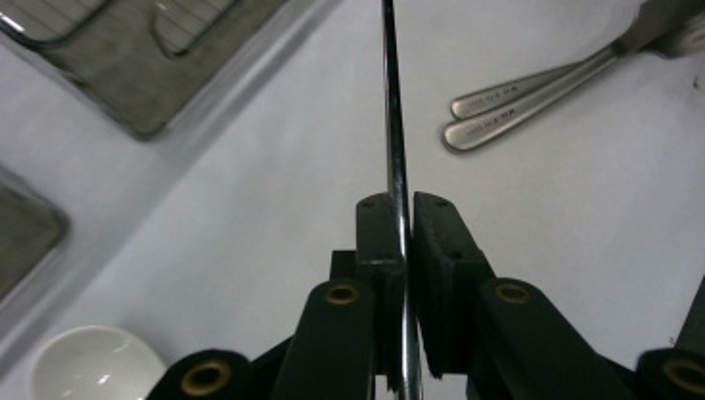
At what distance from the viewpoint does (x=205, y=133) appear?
20.9 centimetres

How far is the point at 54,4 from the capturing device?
13.4 cm

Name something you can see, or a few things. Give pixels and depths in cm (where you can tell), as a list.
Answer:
- forks [577,67]: 22.5 cm
- thin metal rod [389,104]
- white spoon [90,376]: 17.5 cm

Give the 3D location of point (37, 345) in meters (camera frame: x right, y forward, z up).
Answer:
(-0.133, 0.179, -0.062)

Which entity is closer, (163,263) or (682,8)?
(163,263)

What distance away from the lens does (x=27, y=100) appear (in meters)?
0.209

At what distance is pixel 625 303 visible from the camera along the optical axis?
0.196 meters

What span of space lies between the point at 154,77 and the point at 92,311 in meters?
0.105

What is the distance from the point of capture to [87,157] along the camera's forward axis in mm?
203

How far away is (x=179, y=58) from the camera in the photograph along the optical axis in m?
0.183

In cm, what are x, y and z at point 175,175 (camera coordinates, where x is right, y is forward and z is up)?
(-8.5, 20.3, 1.2)

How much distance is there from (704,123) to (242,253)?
26.0 cm

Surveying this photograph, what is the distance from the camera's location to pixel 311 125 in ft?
0.700

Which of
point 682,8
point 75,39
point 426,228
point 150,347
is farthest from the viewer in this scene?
point 682,8

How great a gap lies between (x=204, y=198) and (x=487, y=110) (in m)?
0.151

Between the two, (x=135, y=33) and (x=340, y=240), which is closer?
(x=135, y=33)

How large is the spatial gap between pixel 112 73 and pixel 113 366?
11.9cm

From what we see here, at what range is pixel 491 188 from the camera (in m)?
0.209
